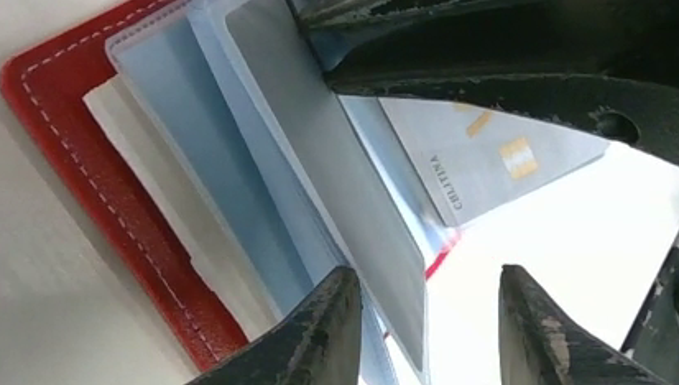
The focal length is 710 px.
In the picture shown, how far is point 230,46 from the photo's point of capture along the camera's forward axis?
5.52 inches

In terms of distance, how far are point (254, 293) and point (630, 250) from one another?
0.678 feet

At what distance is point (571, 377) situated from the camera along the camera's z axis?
0.08 meters

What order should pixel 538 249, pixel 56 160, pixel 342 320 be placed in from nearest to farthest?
pixel 342 320 → pixel 56 160 → pixel 538 249

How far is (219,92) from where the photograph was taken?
0.15 metres

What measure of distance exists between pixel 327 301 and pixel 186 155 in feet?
0.15

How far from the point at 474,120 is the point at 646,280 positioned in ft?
0.59

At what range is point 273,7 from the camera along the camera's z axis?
160mm

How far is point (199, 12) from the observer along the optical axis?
0.14 meters

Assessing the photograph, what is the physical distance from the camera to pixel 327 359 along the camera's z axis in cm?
10.1

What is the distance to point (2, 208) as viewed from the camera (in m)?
0.13

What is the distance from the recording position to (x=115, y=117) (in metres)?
0.15

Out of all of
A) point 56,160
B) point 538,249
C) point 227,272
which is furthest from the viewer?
point 538,249

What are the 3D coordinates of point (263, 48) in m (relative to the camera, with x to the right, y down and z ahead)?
(-0.015, -0.030, 0.150)

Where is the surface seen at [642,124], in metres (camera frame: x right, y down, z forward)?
(0.055, -0.012, 0.123)

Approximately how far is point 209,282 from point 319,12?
0.214 feet

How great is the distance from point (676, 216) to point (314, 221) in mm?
258

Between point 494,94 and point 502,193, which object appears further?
point 502,193

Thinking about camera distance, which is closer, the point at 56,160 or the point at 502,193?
the point at 56,160

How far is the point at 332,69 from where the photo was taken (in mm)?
175

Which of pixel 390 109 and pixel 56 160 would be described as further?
pixel 390 109

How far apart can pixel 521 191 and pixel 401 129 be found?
0.129 feet

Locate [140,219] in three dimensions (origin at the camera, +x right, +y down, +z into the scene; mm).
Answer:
(-39, 5, 149)
